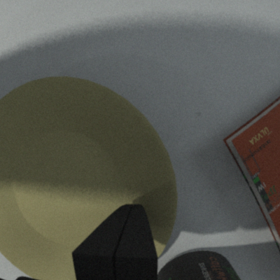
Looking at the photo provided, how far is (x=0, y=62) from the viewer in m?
0.16

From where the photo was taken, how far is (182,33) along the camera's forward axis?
0.16m

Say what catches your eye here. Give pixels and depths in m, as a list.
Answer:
- can [204, 276]: 0.123 m
- plate [66, 172]: 0.160 m

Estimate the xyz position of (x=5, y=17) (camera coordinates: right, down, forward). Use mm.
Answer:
(-138, -123, 159)

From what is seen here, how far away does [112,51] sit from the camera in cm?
15.9

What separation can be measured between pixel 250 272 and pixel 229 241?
0.05m

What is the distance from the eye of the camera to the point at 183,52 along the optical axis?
0.519 ft

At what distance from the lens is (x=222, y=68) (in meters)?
0.16

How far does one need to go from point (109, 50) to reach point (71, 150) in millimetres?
85

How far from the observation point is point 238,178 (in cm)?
16.1

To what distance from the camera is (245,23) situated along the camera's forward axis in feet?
0.51

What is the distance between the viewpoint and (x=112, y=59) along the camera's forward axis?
0.16m

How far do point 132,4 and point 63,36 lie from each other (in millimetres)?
65

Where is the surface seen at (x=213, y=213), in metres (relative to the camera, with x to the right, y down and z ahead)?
(0.062, 0.062, 0.163)
